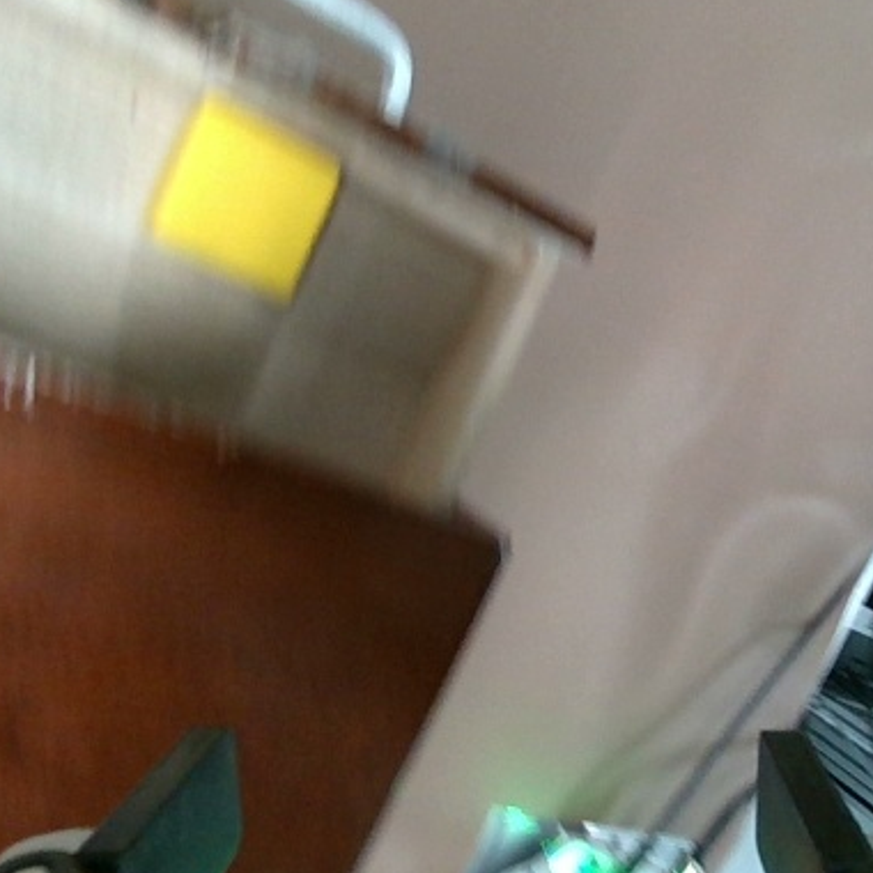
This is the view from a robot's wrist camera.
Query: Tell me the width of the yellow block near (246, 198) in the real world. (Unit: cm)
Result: 5 cm
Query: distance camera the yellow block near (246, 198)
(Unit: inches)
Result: 12 in
